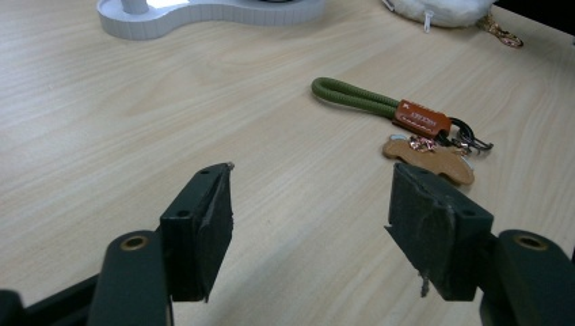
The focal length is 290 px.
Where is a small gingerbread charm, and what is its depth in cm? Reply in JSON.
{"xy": [418, 151], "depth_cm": 19.5}
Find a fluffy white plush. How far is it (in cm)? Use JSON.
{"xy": [448, 16], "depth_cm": 33.6}
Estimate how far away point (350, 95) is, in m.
0.226
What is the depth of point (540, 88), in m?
0.285
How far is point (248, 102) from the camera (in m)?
0.209
